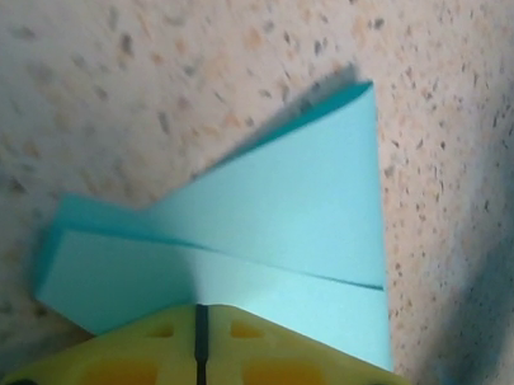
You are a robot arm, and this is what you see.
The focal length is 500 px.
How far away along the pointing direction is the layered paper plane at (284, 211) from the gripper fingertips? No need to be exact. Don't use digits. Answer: Two centimetres.
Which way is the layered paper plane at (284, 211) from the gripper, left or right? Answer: Right.
